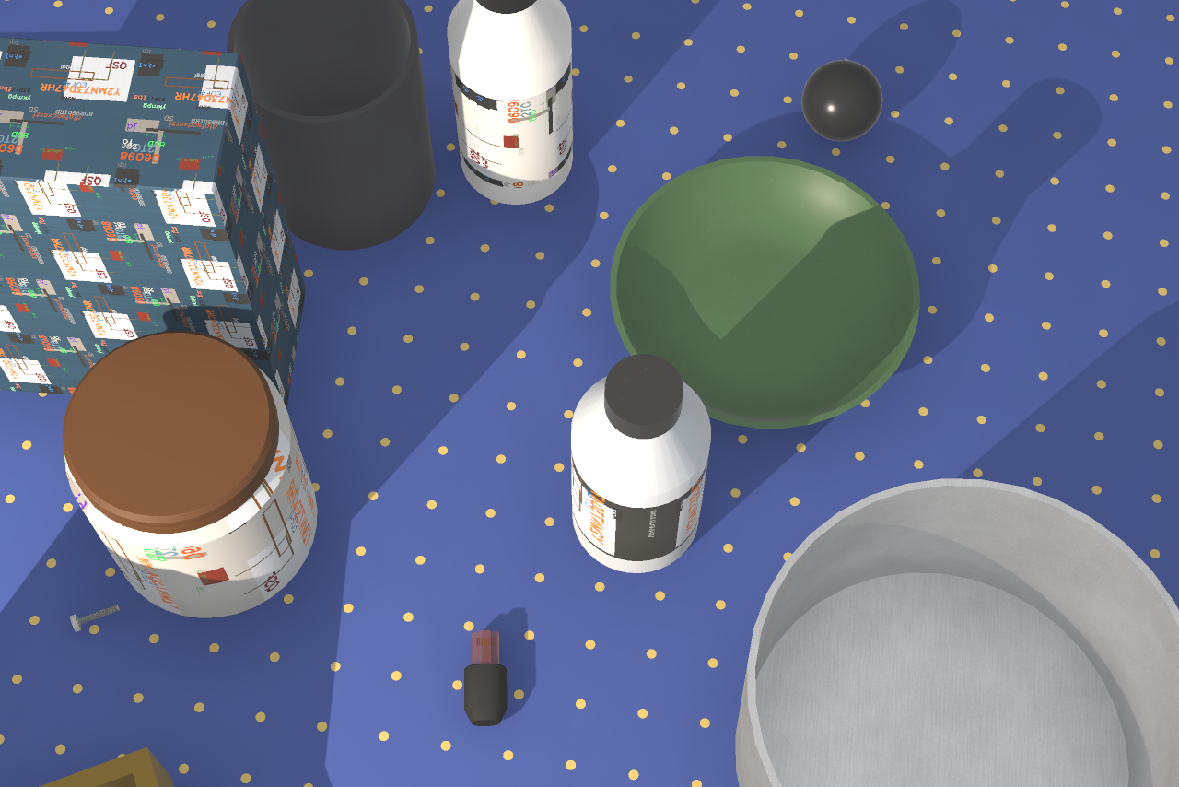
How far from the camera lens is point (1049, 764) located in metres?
0.78

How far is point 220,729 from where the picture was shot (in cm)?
78.6

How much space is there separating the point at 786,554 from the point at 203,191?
30.1 centimetres

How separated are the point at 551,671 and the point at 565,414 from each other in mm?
120

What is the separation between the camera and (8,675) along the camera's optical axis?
31.35 inches

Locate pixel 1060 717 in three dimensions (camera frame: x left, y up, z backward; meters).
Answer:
(-0.196, -0.135, -0.785)

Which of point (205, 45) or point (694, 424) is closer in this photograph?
point (694, 424)

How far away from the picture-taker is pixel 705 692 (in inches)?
31.25

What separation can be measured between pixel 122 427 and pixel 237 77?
0.463 feet

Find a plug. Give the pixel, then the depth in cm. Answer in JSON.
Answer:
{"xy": [484, 681], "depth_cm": 78.1}

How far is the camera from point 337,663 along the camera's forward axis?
79.9cm

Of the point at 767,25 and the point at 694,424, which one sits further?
the point at 767,25

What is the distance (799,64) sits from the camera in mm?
932

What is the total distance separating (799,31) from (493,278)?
205mm

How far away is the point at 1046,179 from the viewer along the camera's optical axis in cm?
90.3

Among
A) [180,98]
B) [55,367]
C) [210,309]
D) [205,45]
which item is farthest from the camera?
[205,45]

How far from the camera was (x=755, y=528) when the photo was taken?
0.83 metres

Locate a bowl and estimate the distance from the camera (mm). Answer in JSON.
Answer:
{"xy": [767, 289], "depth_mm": 872}

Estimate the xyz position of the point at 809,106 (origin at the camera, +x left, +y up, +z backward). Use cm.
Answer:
(-10.4, 13.6, -89.1)
